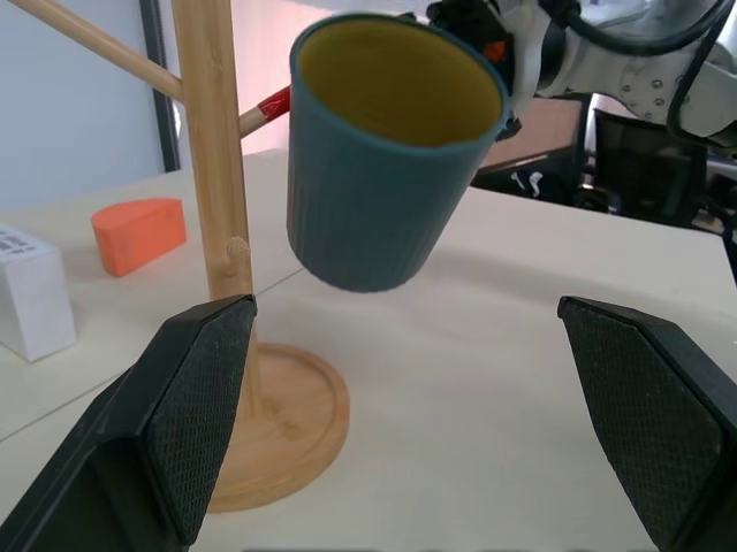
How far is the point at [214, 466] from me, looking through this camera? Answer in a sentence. Its depth is about 7.6cm.
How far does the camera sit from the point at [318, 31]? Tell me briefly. Around 17.6cm.
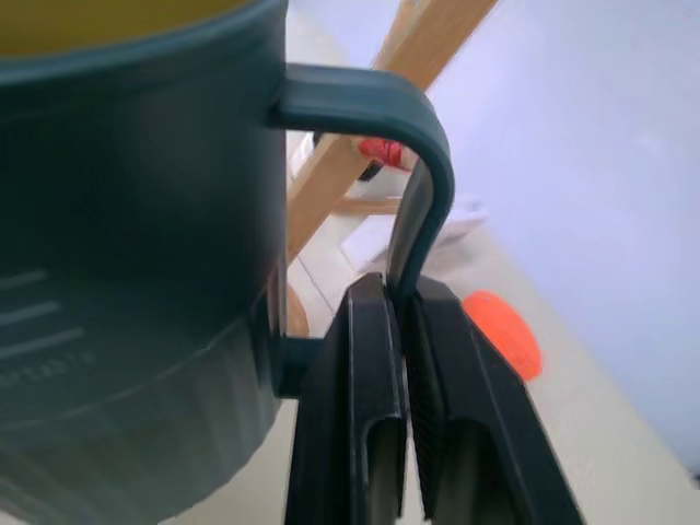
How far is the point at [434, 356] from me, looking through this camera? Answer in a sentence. Its depth is about 6.6cm.
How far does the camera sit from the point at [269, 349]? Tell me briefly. Around 9.1cm.
